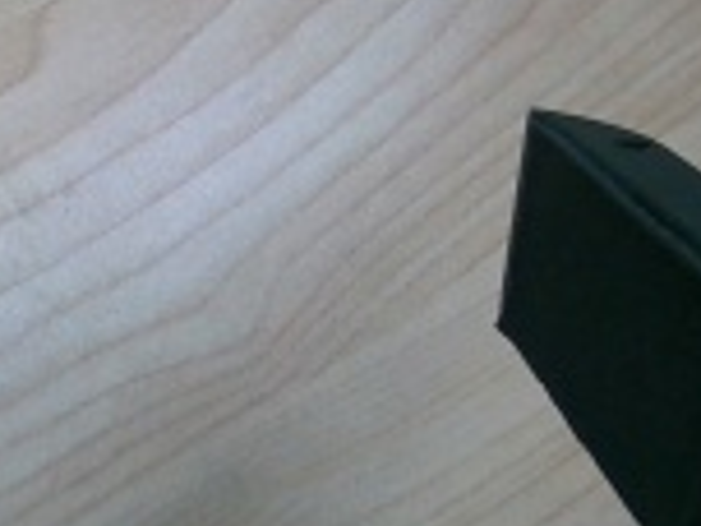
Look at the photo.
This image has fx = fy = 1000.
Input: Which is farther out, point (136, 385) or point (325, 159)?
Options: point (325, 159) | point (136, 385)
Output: point (325, 159)
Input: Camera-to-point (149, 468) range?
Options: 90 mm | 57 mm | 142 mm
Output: 142 mm
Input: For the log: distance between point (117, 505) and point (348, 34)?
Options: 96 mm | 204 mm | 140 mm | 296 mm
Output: 96 mm
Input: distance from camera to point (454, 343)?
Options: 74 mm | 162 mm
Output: 162 mm
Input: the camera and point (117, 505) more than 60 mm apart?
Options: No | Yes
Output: Yes
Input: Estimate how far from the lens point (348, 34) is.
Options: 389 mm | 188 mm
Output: 188 mm
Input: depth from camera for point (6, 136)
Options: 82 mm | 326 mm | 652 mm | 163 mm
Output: 163 mm
